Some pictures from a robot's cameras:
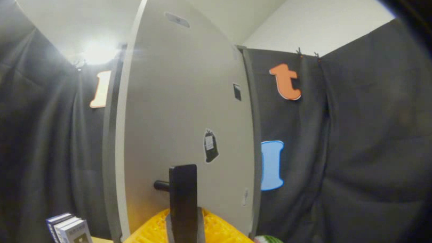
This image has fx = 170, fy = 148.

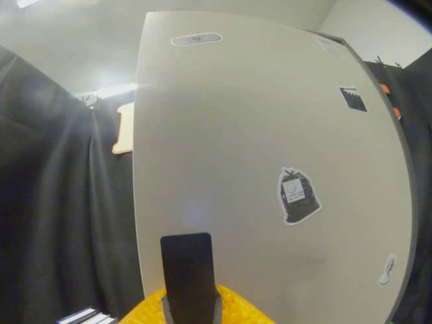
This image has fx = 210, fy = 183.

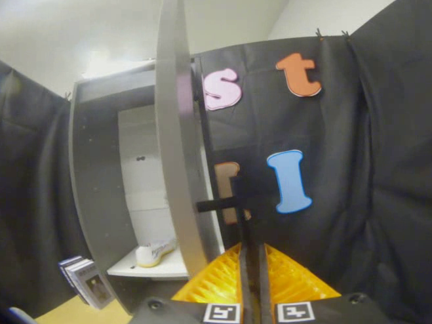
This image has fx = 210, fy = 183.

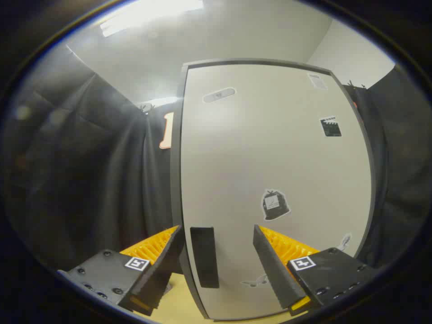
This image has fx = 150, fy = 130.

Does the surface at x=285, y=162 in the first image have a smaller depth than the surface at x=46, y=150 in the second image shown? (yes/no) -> no
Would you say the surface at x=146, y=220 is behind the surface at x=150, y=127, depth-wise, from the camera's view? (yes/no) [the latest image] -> no
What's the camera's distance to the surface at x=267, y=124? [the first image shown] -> 36.3 cm
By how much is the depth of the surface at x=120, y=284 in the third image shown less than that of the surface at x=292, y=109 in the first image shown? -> 18.0 cm
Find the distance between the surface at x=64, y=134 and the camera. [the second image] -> 31.7 cm
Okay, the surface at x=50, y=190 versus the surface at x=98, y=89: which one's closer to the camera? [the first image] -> the surface at x=50, y=190
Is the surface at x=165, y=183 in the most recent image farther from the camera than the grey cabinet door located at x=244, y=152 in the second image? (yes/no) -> yes
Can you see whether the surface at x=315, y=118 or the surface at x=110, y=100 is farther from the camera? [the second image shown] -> the surface at x=110, y=100
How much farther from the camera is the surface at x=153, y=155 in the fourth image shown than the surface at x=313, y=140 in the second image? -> 21.7 cm
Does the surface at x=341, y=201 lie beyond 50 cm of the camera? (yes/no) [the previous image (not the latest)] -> no
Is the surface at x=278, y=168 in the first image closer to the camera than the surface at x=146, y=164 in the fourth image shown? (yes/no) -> yes
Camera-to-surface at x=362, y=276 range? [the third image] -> 31.0 cm
